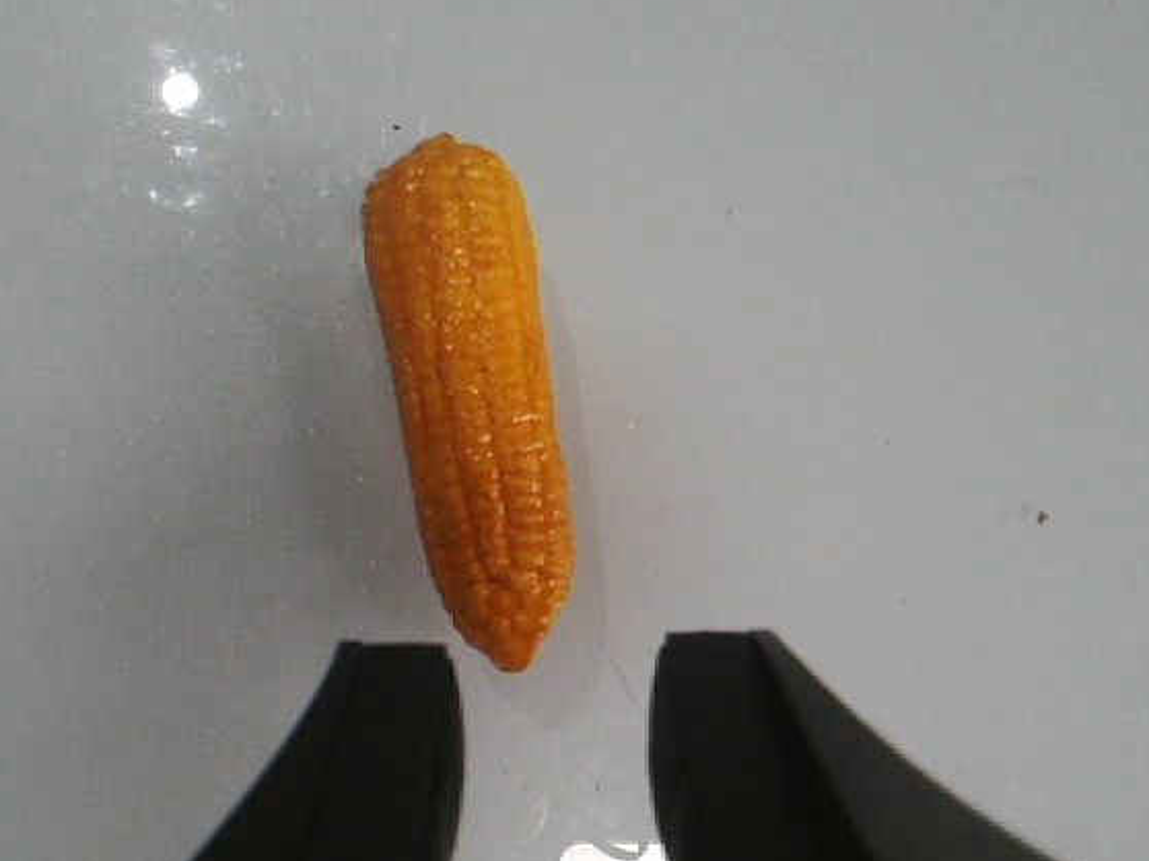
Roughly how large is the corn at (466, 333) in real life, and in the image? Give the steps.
Actual span ≈ 13.3 cm
Opposite edges: (428, 140), (531, 657)
Apparent span = √((531 − 428)² + (657 − 140)²) = 527 px
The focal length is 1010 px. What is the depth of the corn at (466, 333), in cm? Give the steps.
Depth = focal length × actual span ÷ apparent span = 1010 × 13.3 ÷ 527 = 25.5 cm
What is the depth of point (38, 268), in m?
0.286
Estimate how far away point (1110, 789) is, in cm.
27.7
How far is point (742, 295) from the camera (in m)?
0.297
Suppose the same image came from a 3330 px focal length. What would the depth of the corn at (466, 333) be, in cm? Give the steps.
Depth = focal length × actual span ÷ apparent span = 3330 × 13.3 ÷ 527 = 84.0 cm
